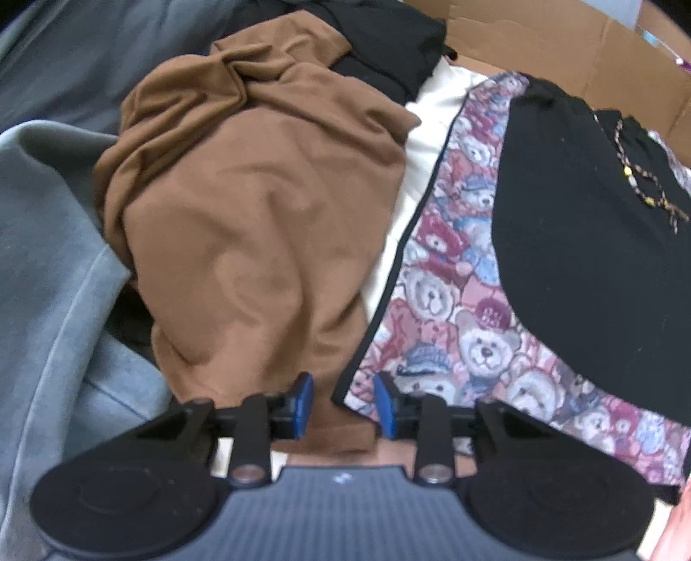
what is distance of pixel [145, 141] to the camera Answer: approx. 0.169 metres
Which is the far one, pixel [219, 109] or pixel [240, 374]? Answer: pixel [219, 109]
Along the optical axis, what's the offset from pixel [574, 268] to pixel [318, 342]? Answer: approx. -0.030 metres
